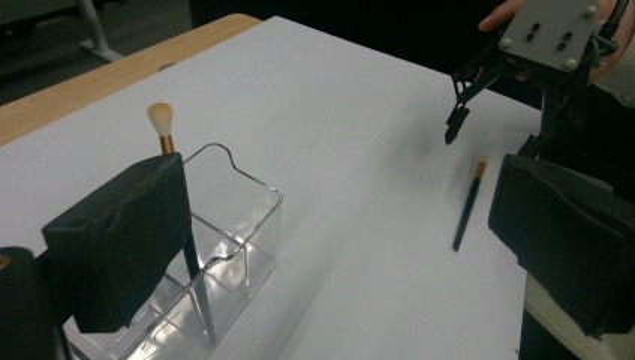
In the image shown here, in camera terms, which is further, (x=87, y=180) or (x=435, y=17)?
(x=435, y=17)

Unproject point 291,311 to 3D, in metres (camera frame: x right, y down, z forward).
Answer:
(-0.020, 0.100, 0.249)

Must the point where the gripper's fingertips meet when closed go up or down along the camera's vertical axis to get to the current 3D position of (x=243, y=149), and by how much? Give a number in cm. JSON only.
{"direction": "up", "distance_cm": 3.0}

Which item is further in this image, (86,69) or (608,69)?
(86,69)

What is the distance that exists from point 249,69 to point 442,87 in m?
0.302

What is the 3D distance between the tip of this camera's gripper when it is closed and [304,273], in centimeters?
18.4

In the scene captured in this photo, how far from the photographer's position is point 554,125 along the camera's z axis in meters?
0.284

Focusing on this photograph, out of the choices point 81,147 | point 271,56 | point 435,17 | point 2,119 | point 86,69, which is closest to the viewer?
point 81,147

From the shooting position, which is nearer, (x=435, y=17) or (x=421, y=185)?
(x=421, y=185)

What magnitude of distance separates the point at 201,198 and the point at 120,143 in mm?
185

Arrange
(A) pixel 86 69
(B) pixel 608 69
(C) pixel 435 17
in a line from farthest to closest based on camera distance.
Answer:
1. (A) pixel 86 69
2. (C) pixel 435 17
3. (B) pixel 608 69

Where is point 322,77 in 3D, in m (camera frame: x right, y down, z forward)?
(0.008, -0.157, 0.495)

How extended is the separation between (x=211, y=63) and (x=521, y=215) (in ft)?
1.615

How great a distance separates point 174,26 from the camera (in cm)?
196.5

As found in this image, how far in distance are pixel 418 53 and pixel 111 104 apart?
27.95 inches

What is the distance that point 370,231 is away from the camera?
308mm

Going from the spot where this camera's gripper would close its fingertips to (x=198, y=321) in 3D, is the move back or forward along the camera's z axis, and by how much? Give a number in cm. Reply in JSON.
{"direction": "forward", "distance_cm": 6.9}

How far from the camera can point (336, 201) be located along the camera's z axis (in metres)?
0.329

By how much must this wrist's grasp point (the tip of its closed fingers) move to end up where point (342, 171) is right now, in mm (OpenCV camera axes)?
(23, -5, 252)

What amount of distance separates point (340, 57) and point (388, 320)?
16.91 inches

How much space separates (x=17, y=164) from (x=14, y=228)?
8.3 cm

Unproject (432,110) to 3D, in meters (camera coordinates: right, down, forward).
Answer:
(0.165, -0.100, 0.467)

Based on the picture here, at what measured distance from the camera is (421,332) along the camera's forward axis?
250mm

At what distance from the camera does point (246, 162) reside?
35.2cm

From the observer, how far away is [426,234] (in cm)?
31.5

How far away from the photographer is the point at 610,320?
2.32 inches

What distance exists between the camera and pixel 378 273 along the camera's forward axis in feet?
0.916
